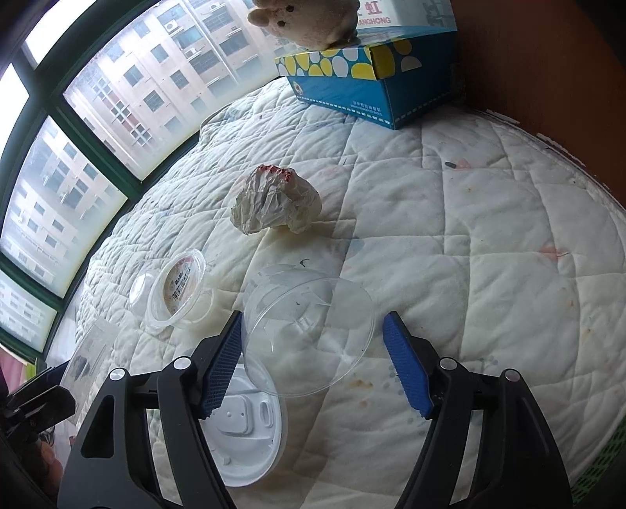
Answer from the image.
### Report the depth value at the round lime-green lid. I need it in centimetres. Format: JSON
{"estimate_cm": null}

### Could you estimate how far the white lid near (247, 431) is from the camera? I need it in centimetres. Format: JSON
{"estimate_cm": 11.6}

### Locate a small labelled jelly cup and estimate the distance from the camera (centimetres). Format: JSON
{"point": [182, 290], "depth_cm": 17.8}

### Give a pixel on the crumpled paper ball, and its distance along the optical axis in centimetres. Format: JSON
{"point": [276, 206], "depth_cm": 14.8}

